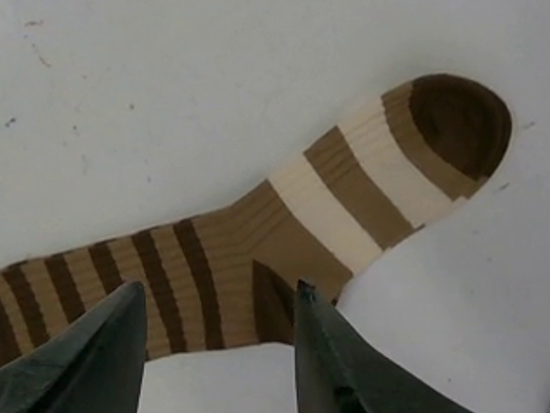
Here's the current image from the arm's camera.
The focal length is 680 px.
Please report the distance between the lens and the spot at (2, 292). approx. 369 millimetres
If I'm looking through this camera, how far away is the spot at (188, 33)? approx. 346 millimetres
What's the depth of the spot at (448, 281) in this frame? approx. 405 millimetres
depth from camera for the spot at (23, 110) approx. 348 millimetres
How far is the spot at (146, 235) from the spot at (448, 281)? approx. 177 millimetres
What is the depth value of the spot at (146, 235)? approx. 370 millimetres
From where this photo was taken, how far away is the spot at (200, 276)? approx. 378 millimetres
